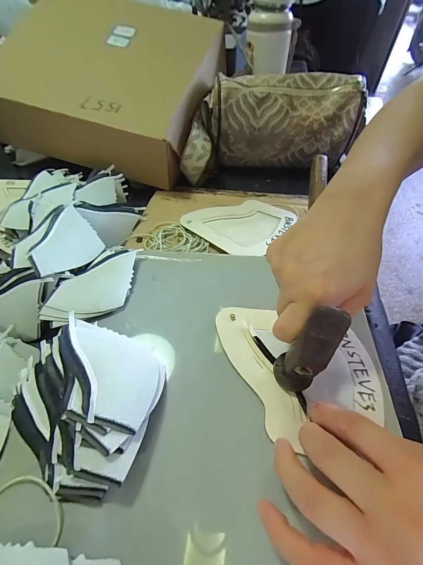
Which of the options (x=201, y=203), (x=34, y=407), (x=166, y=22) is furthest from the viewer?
(x=166, y=22)

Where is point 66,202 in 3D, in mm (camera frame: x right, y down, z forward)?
(-177, -98, 336)

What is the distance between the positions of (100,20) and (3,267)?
0.609 metres

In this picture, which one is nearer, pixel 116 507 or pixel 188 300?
pixel 116 507

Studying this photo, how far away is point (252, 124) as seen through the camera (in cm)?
42.3

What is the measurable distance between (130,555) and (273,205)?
39.5 centimetres

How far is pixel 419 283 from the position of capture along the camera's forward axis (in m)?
1.271

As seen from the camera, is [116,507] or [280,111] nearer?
[116,507]

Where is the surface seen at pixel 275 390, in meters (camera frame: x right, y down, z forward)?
(0.050, 0.085, 0.218)

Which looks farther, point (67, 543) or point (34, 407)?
point (34, 407)

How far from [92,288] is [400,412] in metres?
0.304

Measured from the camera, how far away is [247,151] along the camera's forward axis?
18.39 inches

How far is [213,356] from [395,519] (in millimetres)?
146

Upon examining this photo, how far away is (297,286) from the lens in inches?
7.53

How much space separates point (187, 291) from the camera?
285 mm

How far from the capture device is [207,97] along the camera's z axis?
0.432m

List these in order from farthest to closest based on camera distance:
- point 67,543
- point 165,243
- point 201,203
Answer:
point 201,203
point 165,243
point 67,543

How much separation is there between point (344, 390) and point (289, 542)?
0.110 meters

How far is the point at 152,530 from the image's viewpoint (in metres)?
0.171

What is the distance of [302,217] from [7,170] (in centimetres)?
49.7

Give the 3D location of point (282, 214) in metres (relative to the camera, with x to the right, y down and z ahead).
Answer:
(0.100, -0.096, 0.386)

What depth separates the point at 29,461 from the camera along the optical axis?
0.193 meters

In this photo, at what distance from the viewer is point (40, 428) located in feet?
0.642
